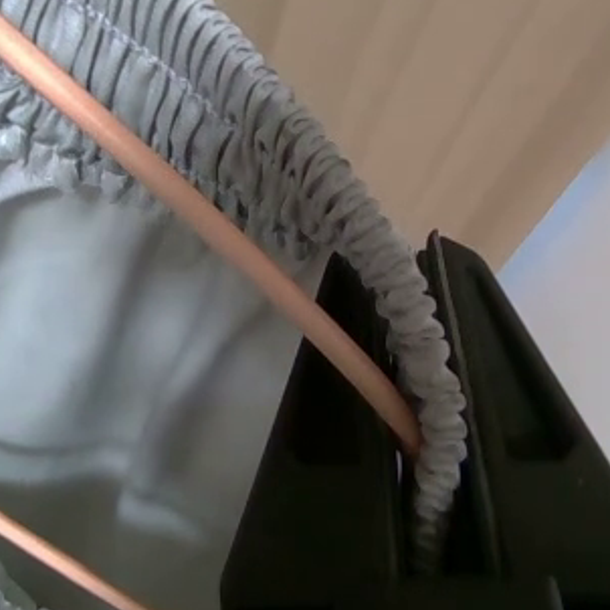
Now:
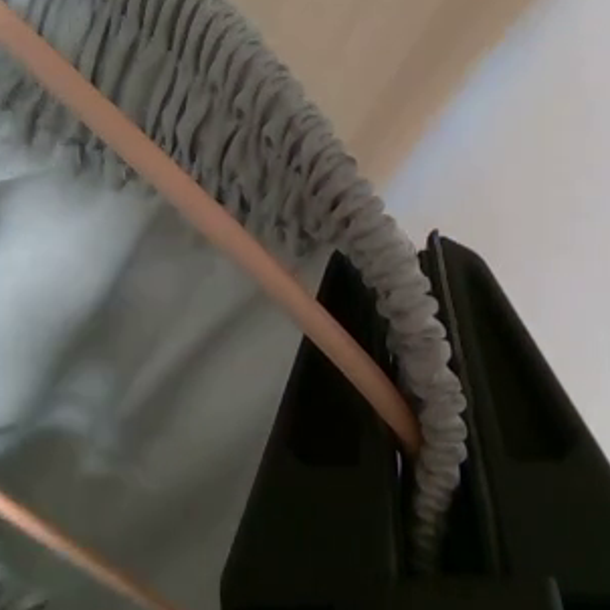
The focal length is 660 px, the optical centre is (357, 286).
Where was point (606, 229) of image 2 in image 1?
out of view
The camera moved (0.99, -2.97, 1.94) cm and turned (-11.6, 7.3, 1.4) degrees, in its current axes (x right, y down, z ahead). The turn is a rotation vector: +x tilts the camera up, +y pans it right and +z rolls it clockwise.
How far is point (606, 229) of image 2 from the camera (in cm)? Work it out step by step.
In image 1: out of view, so can't triangulate
Estimated depth ≈ 85.7 cm
